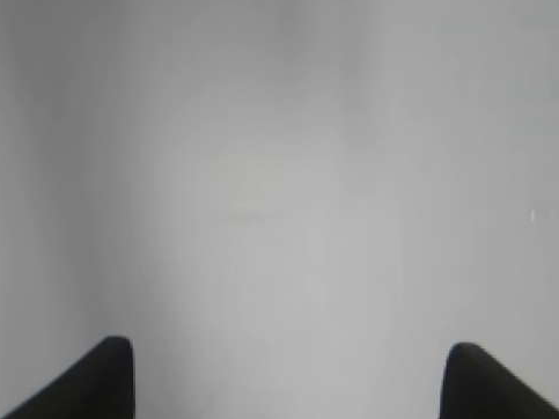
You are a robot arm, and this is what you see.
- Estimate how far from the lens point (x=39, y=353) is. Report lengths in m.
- Around 0.291 m.
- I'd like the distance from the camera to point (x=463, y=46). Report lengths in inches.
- Around 10.4 in.
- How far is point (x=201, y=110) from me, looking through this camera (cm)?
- About 26.5 cm from the camera.
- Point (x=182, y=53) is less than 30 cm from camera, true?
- yes
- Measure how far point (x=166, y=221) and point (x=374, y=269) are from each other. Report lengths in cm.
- That's roughly 10.7 cm.
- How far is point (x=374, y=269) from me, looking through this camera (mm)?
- 288 mm from the camera.
